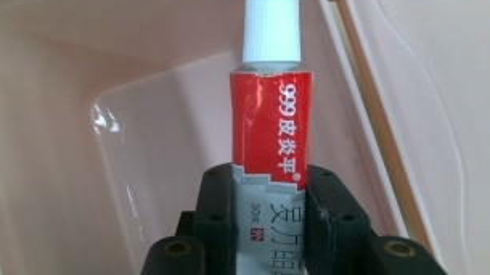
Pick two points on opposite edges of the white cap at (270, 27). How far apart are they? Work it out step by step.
Physical size ~ 1.3 cm
Edge pixels: (245, 27), (298, 27)
Size in the image = 298 - 245 = 53 px
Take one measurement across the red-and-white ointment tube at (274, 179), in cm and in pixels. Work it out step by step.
Physical size ~ 1.8 cm
Edge pixels: (235, 178), (305, 180)
Size in the image = sqrt((305 - 235)**2 + (180 - 178)**2) = 70 px
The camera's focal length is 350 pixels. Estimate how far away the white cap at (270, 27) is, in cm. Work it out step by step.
Depth = focal length * physical size / size in the image = 350 * 1.3 / 53 = 8.6 cm
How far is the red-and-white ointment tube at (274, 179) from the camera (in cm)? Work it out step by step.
Depth = focal length * physical size / size in the image = 350 * 1.8 / 70 = 9.0 cm
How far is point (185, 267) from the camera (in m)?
0.066
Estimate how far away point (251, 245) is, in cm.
9.2
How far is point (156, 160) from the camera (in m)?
0.266
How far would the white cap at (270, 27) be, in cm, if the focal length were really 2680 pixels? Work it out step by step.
Depth = focal length * physical size / size in the image = 2680 * 1.3 / 53 = 65.7 cm
